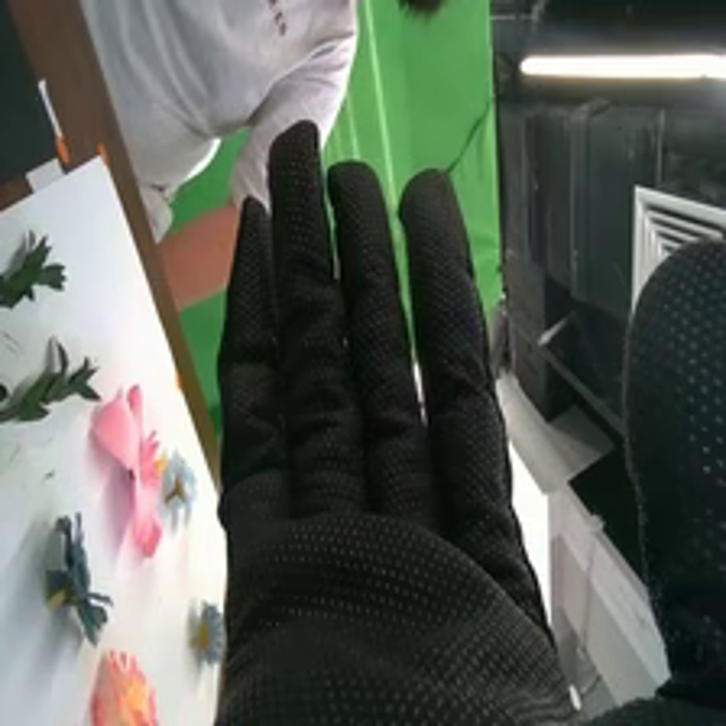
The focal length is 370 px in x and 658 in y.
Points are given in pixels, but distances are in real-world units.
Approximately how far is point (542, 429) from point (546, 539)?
66.0cm

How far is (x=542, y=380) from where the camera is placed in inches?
139.56

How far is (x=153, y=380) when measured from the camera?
36.6 cm

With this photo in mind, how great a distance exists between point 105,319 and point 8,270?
0.086 metres

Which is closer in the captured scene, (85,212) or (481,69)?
(85,212)

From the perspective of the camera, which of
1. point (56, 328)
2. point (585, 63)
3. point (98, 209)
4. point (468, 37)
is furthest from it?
point (585, 63)

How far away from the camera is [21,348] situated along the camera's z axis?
217 millimetres

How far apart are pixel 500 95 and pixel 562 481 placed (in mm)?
1907

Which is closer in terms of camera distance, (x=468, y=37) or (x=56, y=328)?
(x=56, y=328)

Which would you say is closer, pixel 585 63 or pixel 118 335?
pixel 118 335

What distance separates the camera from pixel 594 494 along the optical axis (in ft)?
9.753

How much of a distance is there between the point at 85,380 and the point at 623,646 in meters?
3.317

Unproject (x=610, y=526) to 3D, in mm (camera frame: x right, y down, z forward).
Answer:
(1865, 715, 2773)

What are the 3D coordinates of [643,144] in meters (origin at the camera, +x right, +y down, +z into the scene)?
(1.441, -0.634, 1.889)

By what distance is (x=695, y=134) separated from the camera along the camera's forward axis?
1.660 m

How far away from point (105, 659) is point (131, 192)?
28.8cm

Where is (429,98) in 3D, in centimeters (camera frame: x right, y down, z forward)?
(25.9, -60.8, 150.7)

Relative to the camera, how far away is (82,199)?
1.012 feet

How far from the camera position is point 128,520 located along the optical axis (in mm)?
281

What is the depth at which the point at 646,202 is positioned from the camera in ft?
6.101

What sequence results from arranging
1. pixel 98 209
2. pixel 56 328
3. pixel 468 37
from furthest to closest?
pixel 468 37 → pixel 98 209 → pixel 56 328

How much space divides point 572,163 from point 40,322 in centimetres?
269.8

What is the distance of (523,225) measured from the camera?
2887mm
